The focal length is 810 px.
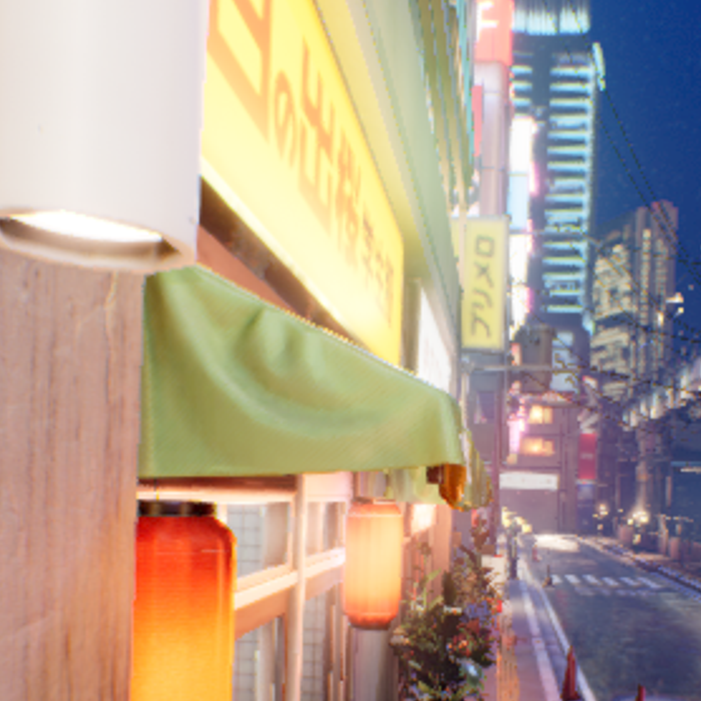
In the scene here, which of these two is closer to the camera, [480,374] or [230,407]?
[230,407]

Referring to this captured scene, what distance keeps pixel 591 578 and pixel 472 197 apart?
86.4 ft

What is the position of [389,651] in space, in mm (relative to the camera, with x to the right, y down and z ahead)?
(432, 3347, 8487)

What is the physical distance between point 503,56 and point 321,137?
51229 mm

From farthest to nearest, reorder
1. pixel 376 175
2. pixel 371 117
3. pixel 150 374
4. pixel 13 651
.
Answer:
pixel 376 175, pixel 371 117, pixel 150 374, pixel 13 651

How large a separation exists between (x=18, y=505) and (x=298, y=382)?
29.0 inches

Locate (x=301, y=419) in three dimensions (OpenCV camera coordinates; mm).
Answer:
(-114, 183, 2014)

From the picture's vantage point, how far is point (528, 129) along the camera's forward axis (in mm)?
52810

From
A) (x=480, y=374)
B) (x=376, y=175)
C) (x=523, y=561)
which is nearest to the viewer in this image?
(x=376, y=175)

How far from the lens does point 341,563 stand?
235 inches

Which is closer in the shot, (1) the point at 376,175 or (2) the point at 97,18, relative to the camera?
(2) the point at 97,18

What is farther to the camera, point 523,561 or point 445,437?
point 523,561

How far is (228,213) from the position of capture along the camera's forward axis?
123 inches

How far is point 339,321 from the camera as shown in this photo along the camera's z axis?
4.93 metres

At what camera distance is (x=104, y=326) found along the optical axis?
6.07ft

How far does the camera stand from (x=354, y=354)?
2030 mm

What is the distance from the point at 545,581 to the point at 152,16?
93.5 feet

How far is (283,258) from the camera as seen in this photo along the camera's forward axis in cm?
375

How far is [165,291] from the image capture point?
84.2 inches

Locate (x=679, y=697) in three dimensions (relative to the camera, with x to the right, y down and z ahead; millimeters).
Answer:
(5360, 5610, 11847)

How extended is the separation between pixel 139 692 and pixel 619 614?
2167 cm

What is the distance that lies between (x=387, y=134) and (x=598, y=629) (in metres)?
16.0

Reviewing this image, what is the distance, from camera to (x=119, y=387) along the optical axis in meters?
1.90
